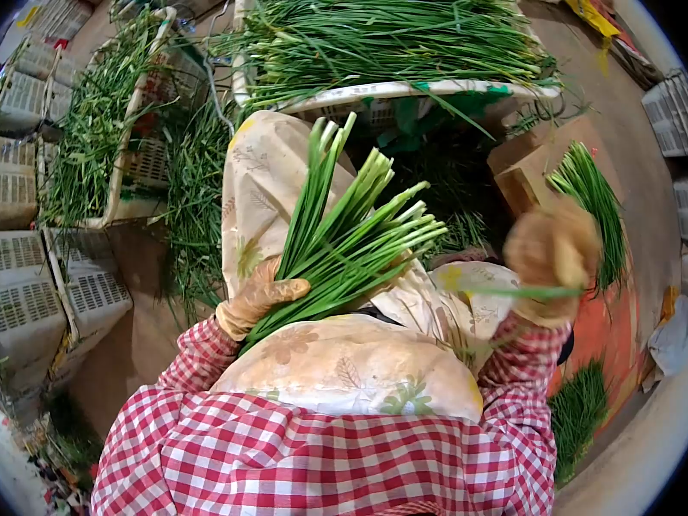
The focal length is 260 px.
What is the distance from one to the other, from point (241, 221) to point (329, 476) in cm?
31.2

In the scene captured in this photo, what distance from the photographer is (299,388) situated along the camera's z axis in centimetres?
18.8

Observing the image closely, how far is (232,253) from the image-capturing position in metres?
0.372

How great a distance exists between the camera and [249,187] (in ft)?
1.045

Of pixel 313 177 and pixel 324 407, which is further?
pixel 313 177

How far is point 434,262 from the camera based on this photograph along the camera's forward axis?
2.273 feet

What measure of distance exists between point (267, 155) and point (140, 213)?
0.520m

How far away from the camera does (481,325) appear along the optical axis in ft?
1.340

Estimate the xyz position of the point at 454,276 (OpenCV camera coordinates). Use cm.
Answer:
(27.0, 4.4, 60.2)

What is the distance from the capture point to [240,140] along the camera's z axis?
0.310m

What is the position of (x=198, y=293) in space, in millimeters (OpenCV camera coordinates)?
(-495, 122, 800)

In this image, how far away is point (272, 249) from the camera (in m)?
0.366

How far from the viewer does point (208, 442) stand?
0.116 meters

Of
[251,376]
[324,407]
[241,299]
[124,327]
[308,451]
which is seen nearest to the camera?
[308,451]

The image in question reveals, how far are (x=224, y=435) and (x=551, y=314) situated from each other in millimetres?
282

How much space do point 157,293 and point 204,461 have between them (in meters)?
0.945

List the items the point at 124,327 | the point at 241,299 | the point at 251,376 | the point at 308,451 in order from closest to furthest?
the point at 308,451, the point at 251,376, the point at 241,299, the point at 124,327

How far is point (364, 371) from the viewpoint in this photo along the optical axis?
20.5 cm

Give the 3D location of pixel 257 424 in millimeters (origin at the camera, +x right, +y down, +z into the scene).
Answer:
(-55, 108, 140)

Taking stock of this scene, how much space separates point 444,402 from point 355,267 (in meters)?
0.174

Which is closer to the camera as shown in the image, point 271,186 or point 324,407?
point 324,407

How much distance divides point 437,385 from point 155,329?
1091mm

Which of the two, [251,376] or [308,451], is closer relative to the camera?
[308,451]
